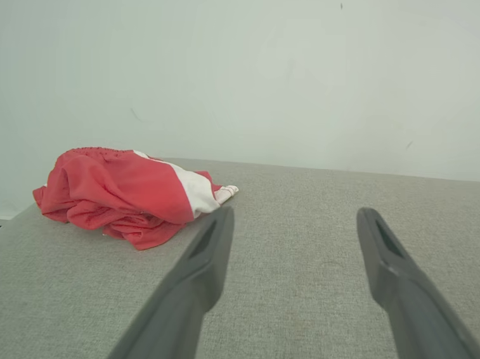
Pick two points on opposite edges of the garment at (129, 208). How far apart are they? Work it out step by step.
Physical size: about 9.2 cm
Edges: (121, 238), (146, 155)
Apparent size = sqrt((146 - 121)^2 + (238 - 155)^2) = 87 px
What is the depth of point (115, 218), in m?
0.29
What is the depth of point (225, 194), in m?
0.38
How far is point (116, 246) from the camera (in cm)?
30.4
